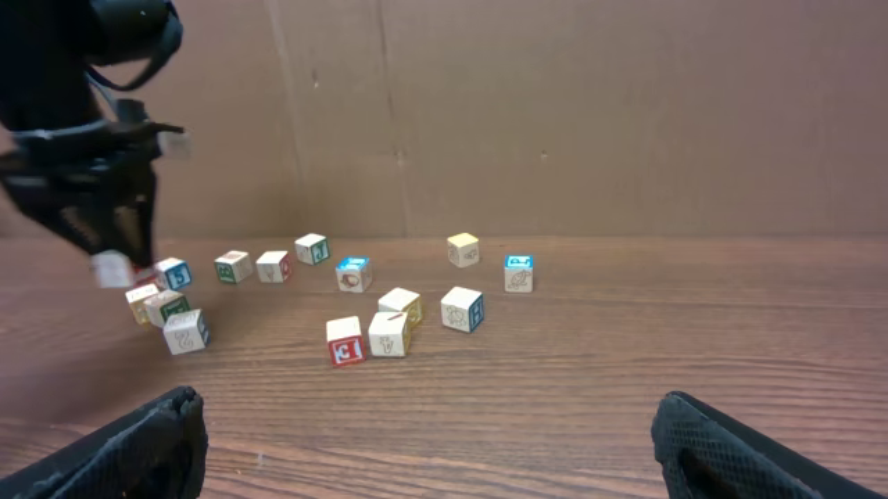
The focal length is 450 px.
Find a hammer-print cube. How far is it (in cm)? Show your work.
Position in the image: (343, 327)
Opposite edges: (340, 320), (348, 363)
Apparent span = √((348 - 340)² + (363 - 320)²) = 44 px
Physical span ≈ 3.9 cm
Distance from the camera = focal length × physical span / apparent span = 450 × 3.9 / 44 = 39.9 cm
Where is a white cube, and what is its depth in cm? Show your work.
Position in the image: (464, 300)
Opposite edges: (441, 309), (483, 309)
Apparent span = 483 - 441 = 42 px
Physical span ≈ 4.1 cm
Distance from the camera = focal length × physical span / apparent span = 450 × 4.1 / 42 = 43.9 cm
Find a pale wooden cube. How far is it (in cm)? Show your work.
Position in the image: (390, 331)
Opposite edges: (389, 312), (389, 355)
Apparent span = 355 - 312 = 43 px
Physical span ≈ 3.9 cm
Distance from the camera = focal length × physical span / apparent span = 450 × 3.9 / 43 = 40.8 cm
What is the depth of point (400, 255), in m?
0.601
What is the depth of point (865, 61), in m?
0.462
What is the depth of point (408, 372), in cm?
38.8
